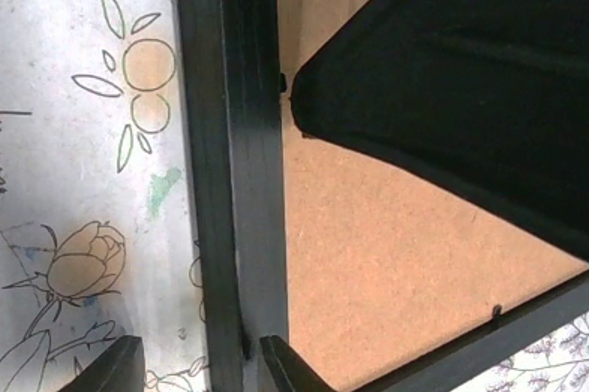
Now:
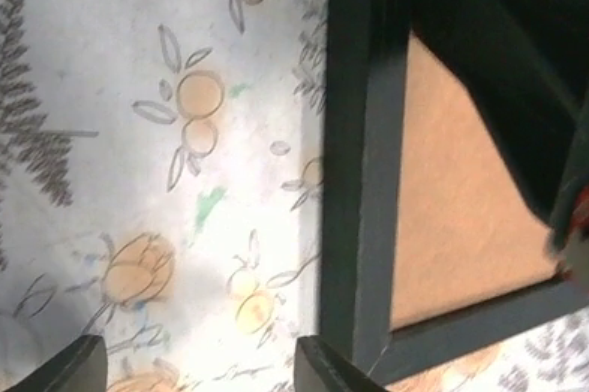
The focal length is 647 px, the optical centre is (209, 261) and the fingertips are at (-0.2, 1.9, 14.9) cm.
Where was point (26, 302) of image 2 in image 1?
out of view
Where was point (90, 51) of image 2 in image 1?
[17, 18]
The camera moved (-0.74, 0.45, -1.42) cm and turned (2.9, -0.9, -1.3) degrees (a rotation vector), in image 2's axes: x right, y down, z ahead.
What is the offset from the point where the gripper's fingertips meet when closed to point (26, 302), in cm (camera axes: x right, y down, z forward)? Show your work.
In image 1: out of view, so can't triangulate
Depth ≈ 14.1 cm
Right of the camera = (x − centre x) × depth ÷ focal length = (26 − 209) × 14.1 ÷ 647 = -4.0 cm
Down from the camera = (y − centre y) × depth ÷ focal length = (302 − 261) × 14.1 ÷ 647 = 0.9 cm
Offset = (right, down, depth) − fingertips = (-4.0, 0.9, 14.1) − (-0.2, 1.9, 14.9) = (-3.8, -1.0, -0.8) cm
If I closed now, would that point be between the fingertips? maybe
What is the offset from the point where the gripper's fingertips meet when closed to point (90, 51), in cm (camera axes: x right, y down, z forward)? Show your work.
In image 1: (17, 18)
Lens distortion: small
With the camera's turn undone = (17, 18) rotated by (-2.9, 0.9, 1.3) degrees = (36, 52)
Parallax in x = 36 − 90 = -54 px
Pixels from centre = 36 − 209 = -173 px
Depth = (focal length × move right − pixels from centre × move ahead) ÷ parallax = (647 × (-0.74) − (-173) × (-1.42)) ÷ (-54) = (-478.78 − 245.66) ÷ (-54) = -724.44 ÷ (-54) = 13.4 cm
Right of the camera = (x − centre x) × depth ÷ focal length = (90 − 209) × 13.4 ÷ 647 = -2.5 cm
Down from the camera = (y − centre y) × depth ÷ focal length = (51 − 261) × 13.4 ÷ 647 = -4.3 cm
Offset = (right, down, depth) − fingertips = (-2.5, -4.3, 13.4) − (-0.2, 1.9, 14.9) = (-2.3, -6.2, -1.5) cm
If I closed now, would that point be between the fingertips? no
